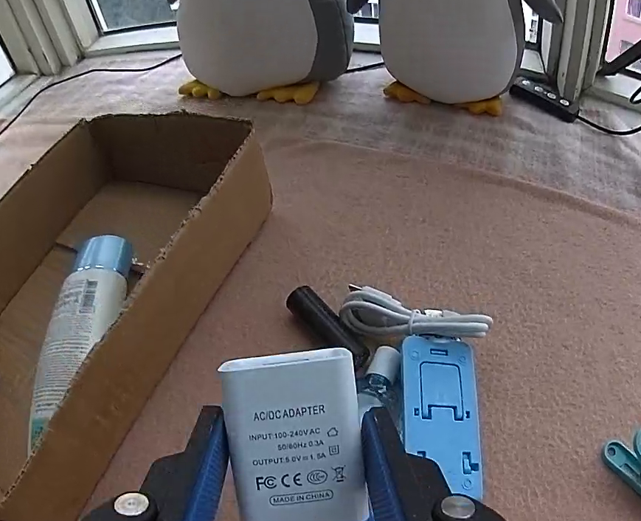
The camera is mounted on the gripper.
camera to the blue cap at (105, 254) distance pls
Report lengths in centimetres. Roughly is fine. Approx. 26 cm
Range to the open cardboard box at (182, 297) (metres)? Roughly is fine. Approx. 0.22 m
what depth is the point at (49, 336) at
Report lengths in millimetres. Approx. 216 mm
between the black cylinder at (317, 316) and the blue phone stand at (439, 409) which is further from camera The black cylinder
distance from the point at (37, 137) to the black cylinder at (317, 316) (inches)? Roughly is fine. Approx. 18 in
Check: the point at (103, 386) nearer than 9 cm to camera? No
